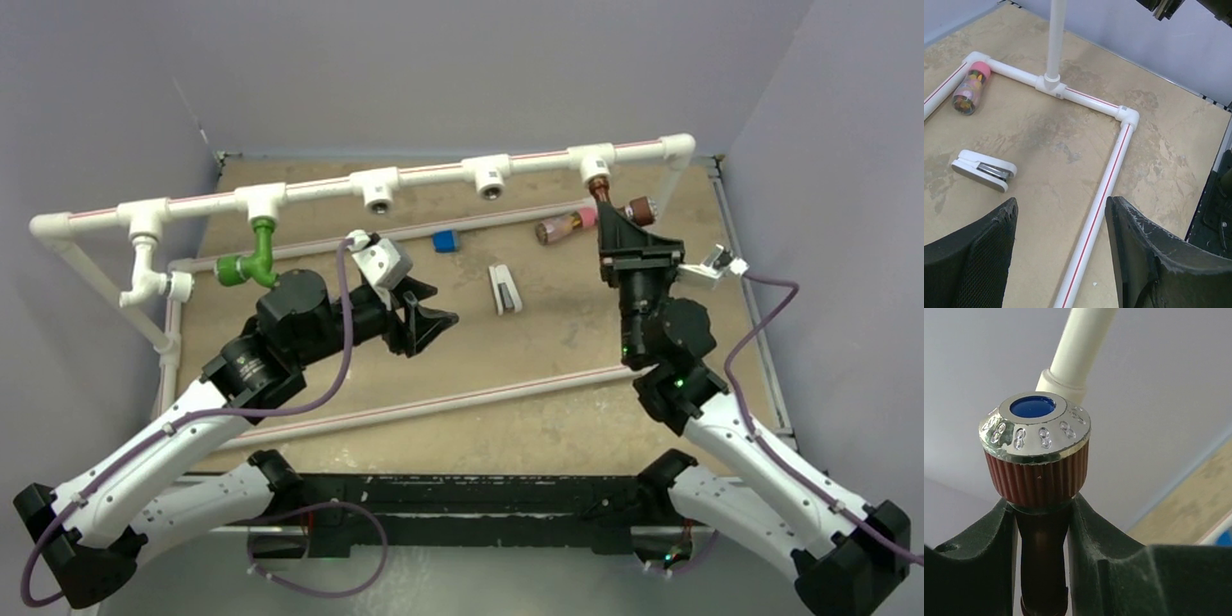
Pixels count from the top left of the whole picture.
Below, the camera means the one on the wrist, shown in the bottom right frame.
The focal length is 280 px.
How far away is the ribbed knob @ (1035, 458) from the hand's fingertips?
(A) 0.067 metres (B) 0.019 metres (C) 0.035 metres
A
